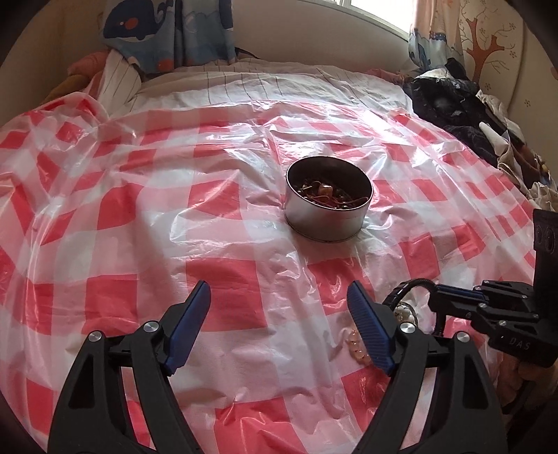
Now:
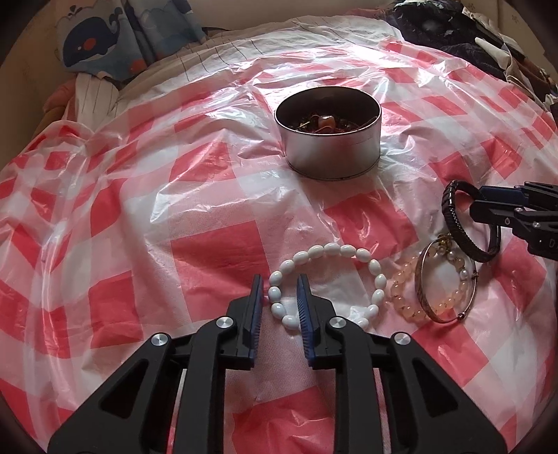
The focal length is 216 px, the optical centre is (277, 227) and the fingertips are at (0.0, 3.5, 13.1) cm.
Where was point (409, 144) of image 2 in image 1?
[388, 223]
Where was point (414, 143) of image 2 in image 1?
[392, 223]
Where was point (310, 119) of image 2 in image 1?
[312, 184]
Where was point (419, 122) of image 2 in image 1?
[401, 203]
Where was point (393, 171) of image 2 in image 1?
[368, 244]
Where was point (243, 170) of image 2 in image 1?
[248, 214]
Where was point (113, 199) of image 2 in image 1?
[126, 201]
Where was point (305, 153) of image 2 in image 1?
[301, 215]
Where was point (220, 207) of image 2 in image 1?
[229, 244]
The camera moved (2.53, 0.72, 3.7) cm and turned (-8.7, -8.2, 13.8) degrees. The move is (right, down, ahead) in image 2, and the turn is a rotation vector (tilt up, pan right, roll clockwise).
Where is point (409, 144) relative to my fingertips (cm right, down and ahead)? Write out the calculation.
Match in image 1: (388, 223)
Lens distortion: too large to triangulate
Depth by eye ≈ 17.4 cm
Right of the camera ≈ 13.2 cm
Down from the camera ≈ -8.3 cm
Offset = (right, down, depth) - fingertips = (13.2, -8.3, 17.4) - (0.0, 3.5, 13.1) = (13.2, -11.8, 4.3) cm
Between the fingers? no
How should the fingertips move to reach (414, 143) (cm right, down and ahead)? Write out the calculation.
Match in image 1: (392, 223)
Lens distortion: too large to triangulate
Depth by eye ≈ 17.2 cm
Right of the camera ≈ 13.7 cm
Down from the camera ≈ -8.4 cm
Offset = (right, down, depth) - fingertips = (13.7, -8.4, 17.2) - (0.0, 3.5, 13.1) = (13.7, -11.9, 4.1) cm
Between the fingers? no
